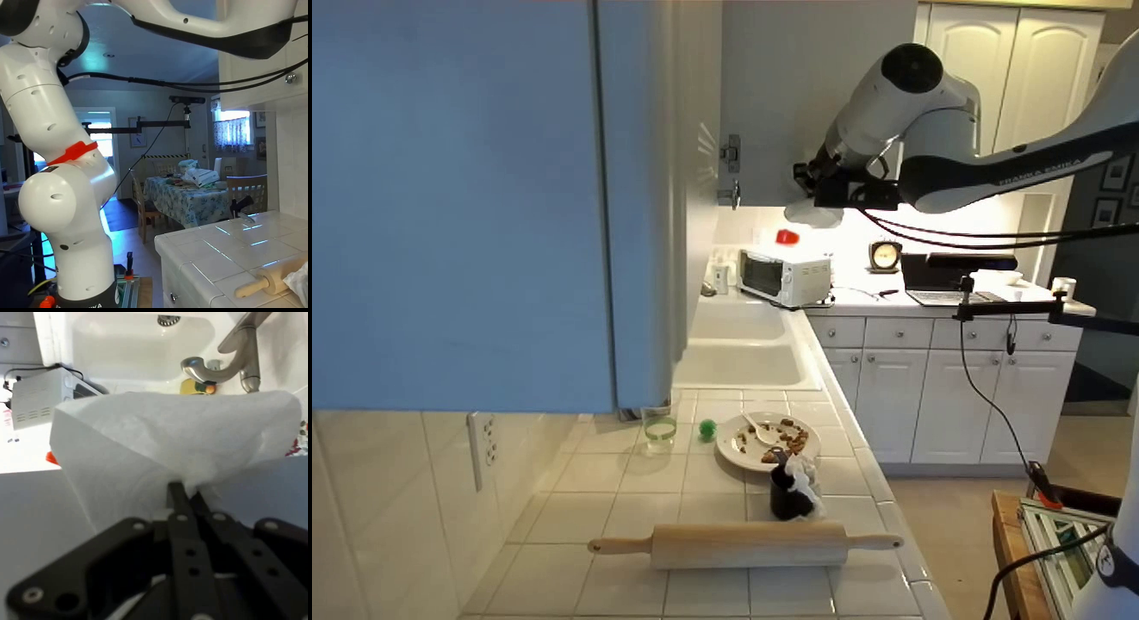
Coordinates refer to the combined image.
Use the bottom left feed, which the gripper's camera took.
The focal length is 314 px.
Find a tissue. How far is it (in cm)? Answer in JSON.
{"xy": [169, 441], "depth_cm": 16.8}
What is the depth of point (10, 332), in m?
1.242
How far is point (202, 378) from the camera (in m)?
0.760
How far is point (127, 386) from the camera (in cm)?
133.6
